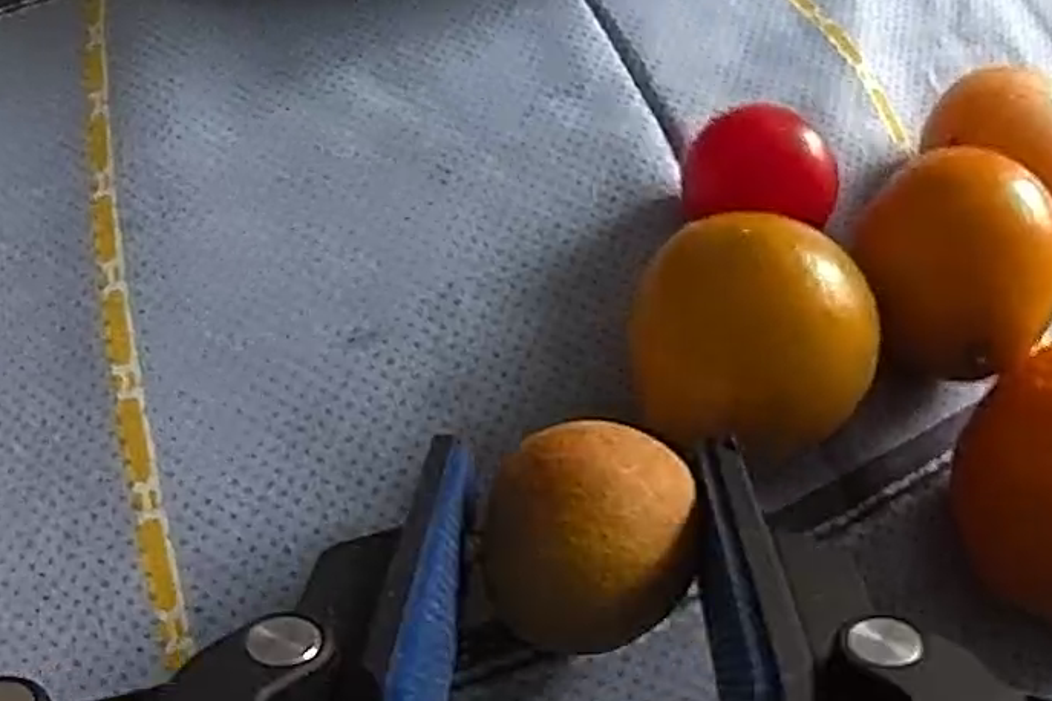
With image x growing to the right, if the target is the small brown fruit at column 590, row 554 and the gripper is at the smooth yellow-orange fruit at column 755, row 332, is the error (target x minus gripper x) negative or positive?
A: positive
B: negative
B
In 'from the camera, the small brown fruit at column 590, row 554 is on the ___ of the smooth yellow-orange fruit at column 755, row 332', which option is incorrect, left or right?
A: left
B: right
B
